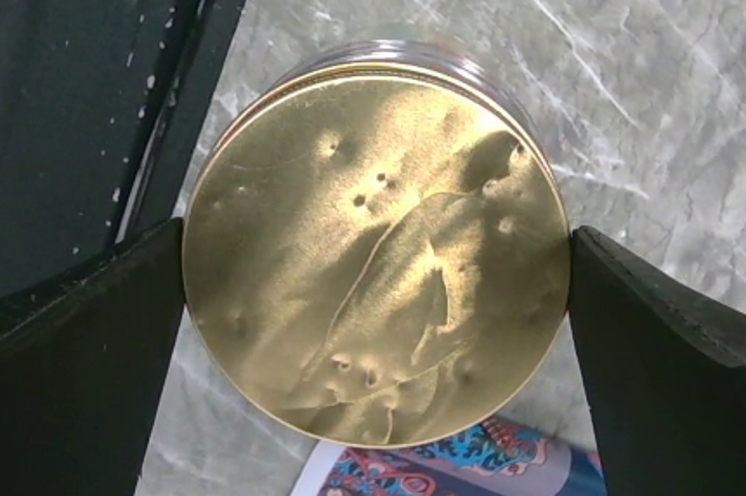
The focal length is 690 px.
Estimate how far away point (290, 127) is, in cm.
12.7
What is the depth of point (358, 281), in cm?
13.6
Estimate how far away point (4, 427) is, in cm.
8.1
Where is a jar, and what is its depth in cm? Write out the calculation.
Location: (351, 177)
Edges: (253, 105), (502, 403)
Apparent span = sqrt((502 - 253)^2 + (403 - 105)^2) = 388 px
Real span: about 8.0 cm
Distance = focal length * real span / apparent span = 690 * 8.0 / 388 = 14.2 cm
